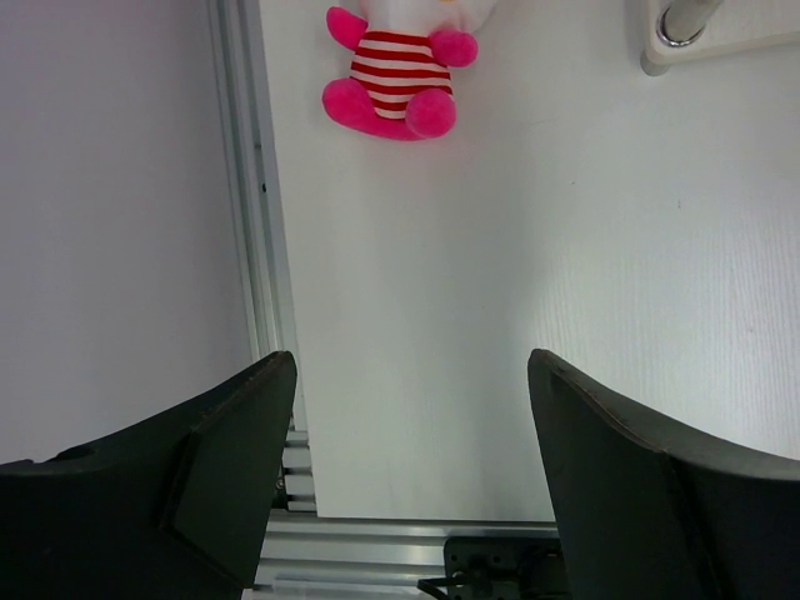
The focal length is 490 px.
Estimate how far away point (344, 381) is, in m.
0.474
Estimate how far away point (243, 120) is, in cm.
49.3
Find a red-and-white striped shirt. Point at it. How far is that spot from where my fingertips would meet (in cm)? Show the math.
Where the fingertips would meet: pixel (409, 363), depth ≈ 14.9 cm
Red-and-white striped shirt: pixel (395, 65), depth ≈ 36.9 cm
Ahead = object depth - fingertip depth = 36.9 - 14.9 = 22.0 cm
Right of the fingertips ≈ -0.9 cm
Down from the fingertips ≈ -19.8 cm
Straight-line distance = sqrt(ahead^2 + right^2 + down^2) = sqrt(22.0^2 + (-0.9)^2 + (-19.8)^2) = 29.6 cm
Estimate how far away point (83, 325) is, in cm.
34.0
